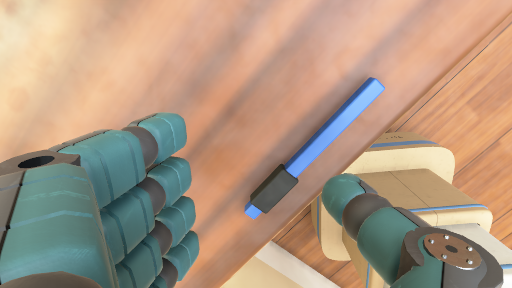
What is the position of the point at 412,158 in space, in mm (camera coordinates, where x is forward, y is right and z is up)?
(969, 578, -54)

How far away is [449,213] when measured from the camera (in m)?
0.734

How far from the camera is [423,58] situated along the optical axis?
20.9 centimetres

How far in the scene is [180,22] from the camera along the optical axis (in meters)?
0.194

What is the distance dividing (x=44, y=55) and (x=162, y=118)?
13.6cm

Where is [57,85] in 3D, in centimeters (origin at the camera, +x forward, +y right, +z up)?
(20.7, -15.7, 4.6)

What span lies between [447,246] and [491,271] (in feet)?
0.045

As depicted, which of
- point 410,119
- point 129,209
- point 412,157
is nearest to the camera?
point 129,209

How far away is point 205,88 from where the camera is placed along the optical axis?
0.212 metres

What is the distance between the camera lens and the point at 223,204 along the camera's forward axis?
9.89 inches

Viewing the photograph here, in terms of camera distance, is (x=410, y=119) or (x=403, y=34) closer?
(x=403, y=34)

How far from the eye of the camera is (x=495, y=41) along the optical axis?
3.349ft

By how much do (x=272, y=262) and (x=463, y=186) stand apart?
97.6 centimetres

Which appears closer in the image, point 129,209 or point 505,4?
point 129,209

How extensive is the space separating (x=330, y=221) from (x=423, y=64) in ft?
3.085

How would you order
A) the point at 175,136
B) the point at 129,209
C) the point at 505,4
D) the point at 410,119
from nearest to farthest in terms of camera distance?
the point at 129,209 < the point at 175,136 < the point at 505,4 < the point at 410,119

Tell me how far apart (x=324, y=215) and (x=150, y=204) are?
1007 millimetres

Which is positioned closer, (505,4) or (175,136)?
(175,136)

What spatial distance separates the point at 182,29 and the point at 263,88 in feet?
0.247

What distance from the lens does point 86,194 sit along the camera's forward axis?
0.071 metres

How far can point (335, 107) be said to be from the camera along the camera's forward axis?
221 mm

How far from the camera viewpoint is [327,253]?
1113 millimetres

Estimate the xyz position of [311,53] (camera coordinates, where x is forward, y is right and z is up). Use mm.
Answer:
(205, 43, 71)
